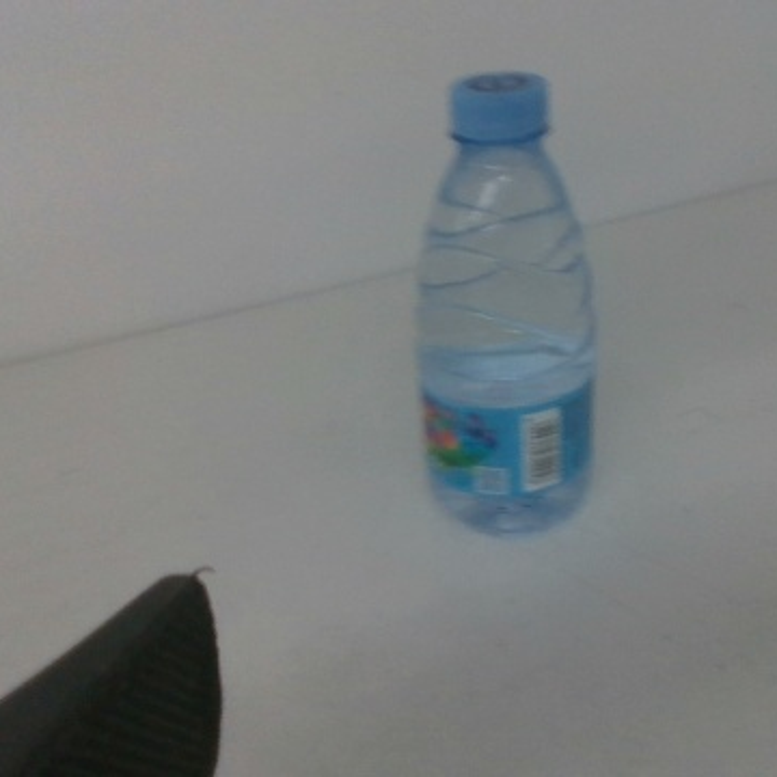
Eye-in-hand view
(1) From where this photo was taken, how far away is the bottle at 508,324, in mm? Just the number.
Solution: 321
